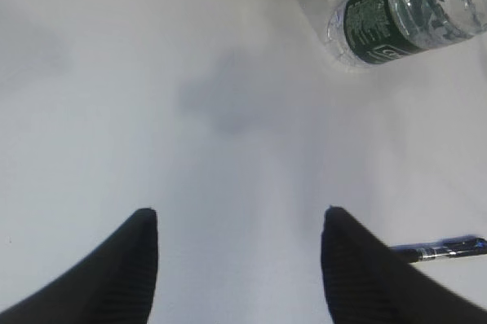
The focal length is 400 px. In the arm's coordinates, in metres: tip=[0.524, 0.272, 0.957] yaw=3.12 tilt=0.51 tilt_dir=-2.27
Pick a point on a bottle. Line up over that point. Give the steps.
Bottle: pixel (435, 2)
Spot straight below the gripper: (155, 179)
Offset right in the picture ≈ 0.149 m
Offset up in the picture ≈ 0.113 m
Picture right, in the arm's axes = (cos(yaw), sin(yaw)) = (cos(3.12), sin(3.12)) = (-1.000, 0.022)
Picture up, in the arm's axes = (-sin(yaw), cos(yaw)) = (-0.022, -1.000)
Move = offset right · picture right + offset up · picture up = 0.149 · (-1.000, 0.022) + 0.113 · (-0.022, -1.000) = (-0.151, -0.110) m
New position = tip + move = (0.524, 0.272) + (-0.151, -0.110) = (0.373, 0.162) m
Length of the move = √((-0.151)² + (-0.110)²) = 0.187 m
Lined up to begin with (within 0.02 m)? 0.187 ≥ 0.02, so no
